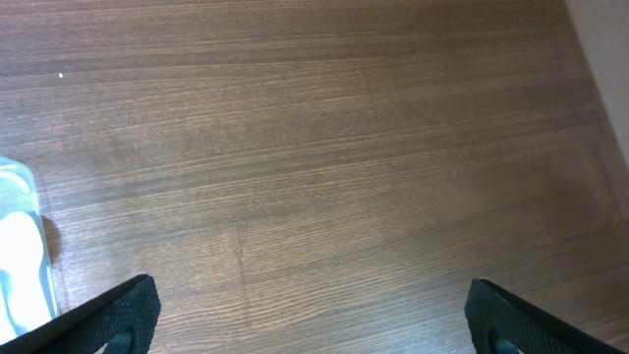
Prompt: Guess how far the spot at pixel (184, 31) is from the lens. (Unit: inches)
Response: About 13.0 in from the camera.

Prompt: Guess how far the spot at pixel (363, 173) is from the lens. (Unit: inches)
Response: About 13.3 in from the camera.

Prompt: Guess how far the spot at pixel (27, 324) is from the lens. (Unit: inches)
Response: About 10.2 in from the camera.

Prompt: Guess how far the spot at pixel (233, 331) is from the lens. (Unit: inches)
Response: About 11.4 in from the camera.

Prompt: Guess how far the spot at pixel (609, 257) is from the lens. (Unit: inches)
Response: About 14.7 in from the camera.

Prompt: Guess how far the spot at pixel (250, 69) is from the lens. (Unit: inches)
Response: About 13.2 in from the camera.

